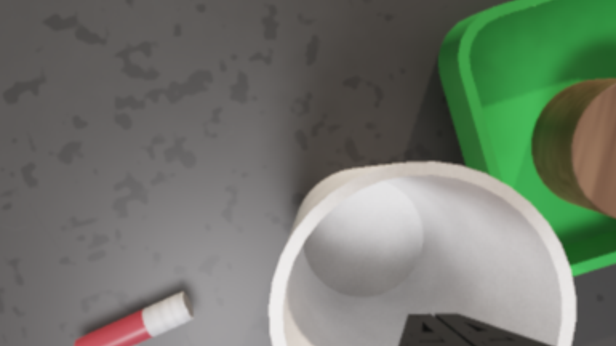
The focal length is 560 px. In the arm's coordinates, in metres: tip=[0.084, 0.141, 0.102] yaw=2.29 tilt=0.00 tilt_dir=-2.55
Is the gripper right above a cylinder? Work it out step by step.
Cylinder: at (607, 146)
Going straight down, the gripper lands at: (355, 238)
Error right in the picture ≈ 0.075 m
Error up in the picture ≈ 0.034 m
Picture right, in the arm's axes = (cos(yaw), sin(yaw)) = (cos(2.29), sin(2.29)) = (-0.659, 0.752)
Picture up, in the arm's axes = (-sin(yaw), cos(yaw)) = (-0.752, -0.659)
Move = error right × picture right + error up × picture up = 0.075 × (-0.659, 0.752) + 0.034 × (-0.752, -0.659) = (-0.075, 0.034) m
New position = tip + move = (0.084, 0.141) + (-0.075, 0.034) = (0.009, 0.175) m
Length of the move = √((-0.075)² + 0.034²) = 0.082 m
Lined up (within 0.02 m)? 0.082 ≥ 0.02, so no
